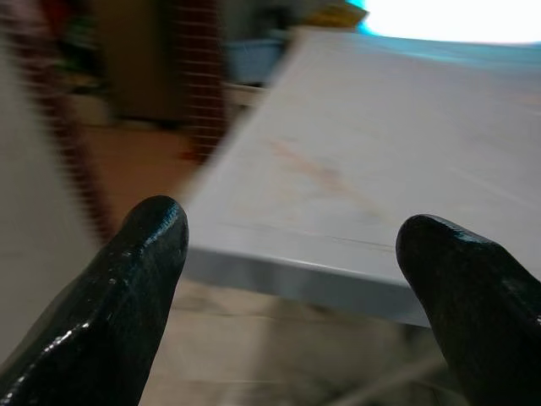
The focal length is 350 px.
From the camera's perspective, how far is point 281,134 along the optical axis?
0.415 metres

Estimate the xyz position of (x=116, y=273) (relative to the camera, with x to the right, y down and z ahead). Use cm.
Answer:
(-3.0, 1.3, 6.4)

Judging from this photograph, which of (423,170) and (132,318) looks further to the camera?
(423,170)

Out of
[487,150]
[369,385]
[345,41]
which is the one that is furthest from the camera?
[345,41]

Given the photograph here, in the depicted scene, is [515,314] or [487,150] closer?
[515,314]

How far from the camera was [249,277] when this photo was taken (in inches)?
10.73

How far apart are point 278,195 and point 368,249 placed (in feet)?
0.322

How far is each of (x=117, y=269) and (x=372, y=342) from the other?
0.999 m

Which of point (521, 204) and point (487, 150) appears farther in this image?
point (487, 150)

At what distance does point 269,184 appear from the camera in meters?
0.335

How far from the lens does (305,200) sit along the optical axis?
1.026 ft

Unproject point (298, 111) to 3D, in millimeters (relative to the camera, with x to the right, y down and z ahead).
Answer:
(31, -126, 464)

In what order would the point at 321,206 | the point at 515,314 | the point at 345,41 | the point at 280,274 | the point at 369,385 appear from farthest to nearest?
1. the point at 345,41
2. the point at 369,385
3. the point at 321,206
4. the point at 280,274
5. the point at 515,314

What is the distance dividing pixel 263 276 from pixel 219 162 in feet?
0.499

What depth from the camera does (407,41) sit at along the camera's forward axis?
870 mm

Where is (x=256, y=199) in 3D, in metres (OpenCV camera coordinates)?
(-0.018, -0.005, 0.318)

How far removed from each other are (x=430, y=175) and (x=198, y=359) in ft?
2.682

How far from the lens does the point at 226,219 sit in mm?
298

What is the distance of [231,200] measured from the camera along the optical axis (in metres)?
0.318

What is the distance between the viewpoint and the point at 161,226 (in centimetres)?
8.2

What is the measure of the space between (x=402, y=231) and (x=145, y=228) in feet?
0.240

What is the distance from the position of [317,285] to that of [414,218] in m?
0.169

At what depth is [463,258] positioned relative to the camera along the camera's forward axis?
2.93 inches
